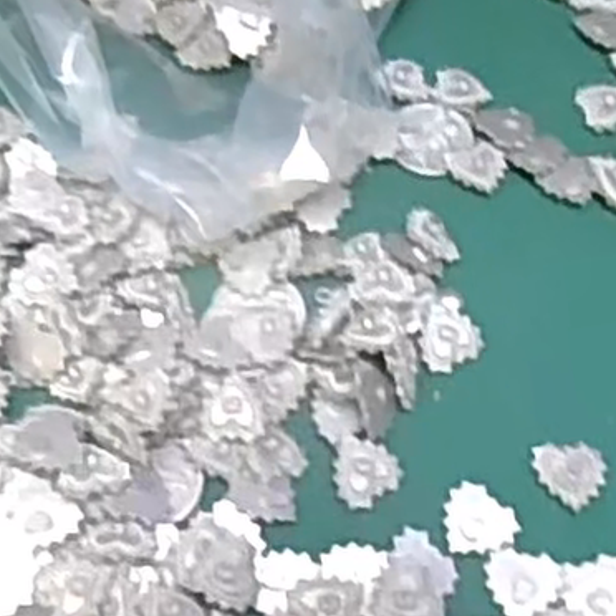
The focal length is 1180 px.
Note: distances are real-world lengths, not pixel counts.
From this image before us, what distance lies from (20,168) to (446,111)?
0.147 meters

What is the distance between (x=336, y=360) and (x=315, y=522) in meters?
0.048

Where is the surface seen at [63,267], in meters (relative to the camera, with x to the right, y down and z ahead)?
(-0.076, -0.013, 0.365)

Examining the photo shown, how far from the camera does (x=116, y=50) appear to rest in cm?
40.5

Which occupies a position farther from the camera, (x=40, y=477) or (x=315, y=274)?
(x=315, y=274)

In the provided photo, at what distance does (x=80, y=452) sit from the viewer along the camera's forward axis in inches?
13.16

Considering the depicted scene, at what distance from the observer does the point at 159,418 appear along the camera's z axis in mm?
341

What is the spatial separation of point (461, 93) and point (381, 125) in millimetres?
32

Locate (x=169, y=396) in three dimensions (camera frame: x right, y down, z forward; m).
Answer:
(-0.040, 0.026, 0.346)

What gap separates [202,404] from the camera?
351mm

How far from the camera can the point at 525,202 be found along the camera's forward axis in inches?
15.53

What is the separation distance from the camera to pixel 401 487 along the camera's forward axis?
1.143 feet

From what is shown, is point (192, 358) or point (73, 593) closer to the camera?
point (73, 593)

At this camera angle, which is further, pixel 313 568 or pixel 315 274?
pixel 315 274

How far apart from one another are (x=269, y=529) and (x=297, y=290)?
77 mm

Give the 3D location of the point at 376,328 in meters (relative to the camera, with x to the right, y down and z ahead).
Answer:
(0.020, 0.006, 0.356)

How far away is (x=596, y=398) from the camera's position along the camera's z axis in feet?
1.198

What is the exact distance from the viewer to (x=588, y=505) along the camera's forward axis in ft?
1.136

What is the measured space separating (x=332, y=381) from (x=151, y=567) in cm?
7.6

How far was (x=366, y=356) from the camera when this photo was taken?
355mm
